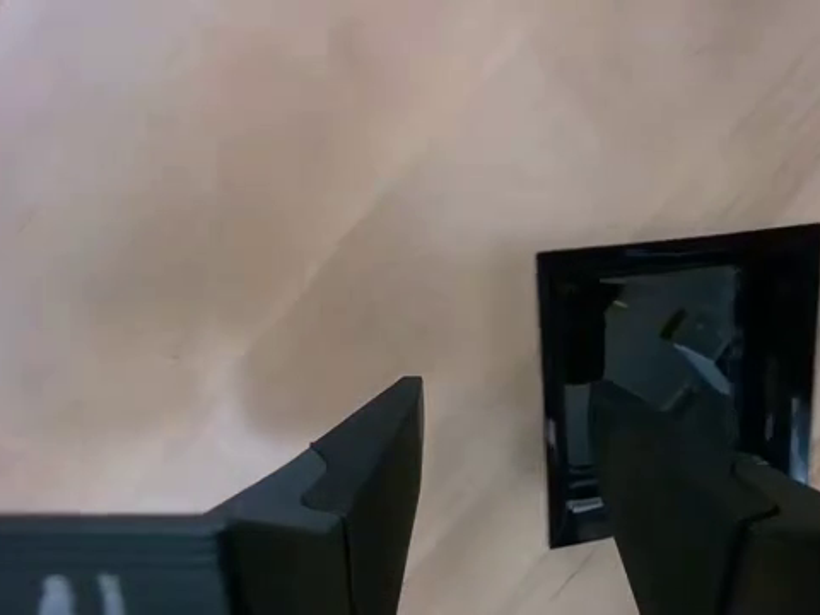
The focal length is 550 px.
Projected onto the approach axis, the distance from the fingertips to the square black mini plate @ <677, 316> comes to 0.7 inches.
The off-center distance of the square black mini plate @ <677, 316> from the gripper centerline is 1.4 inches right.
